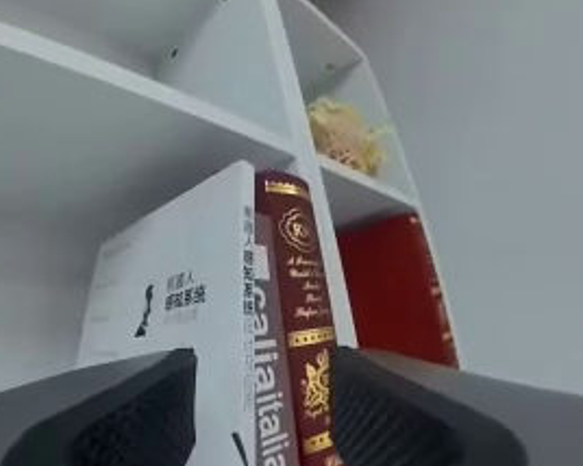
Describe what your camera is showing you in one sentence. My dark gripper fingers are in front of a white shelving unit that holds several upright books, with a yellowish, ruffled object in a compartment to the upper right.
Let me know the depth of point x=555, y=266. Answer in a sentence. The depth of point x=555, y=266 is 61.6 cm.
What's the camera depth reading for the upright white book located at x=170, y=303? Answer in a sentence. The upright white book located at x=170, y=303 appears at a camera distance of 14.8 cm.
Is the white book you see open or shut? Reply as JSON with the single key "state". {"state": "shut"}
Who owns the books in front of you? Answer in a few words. Can't tell from the photo.
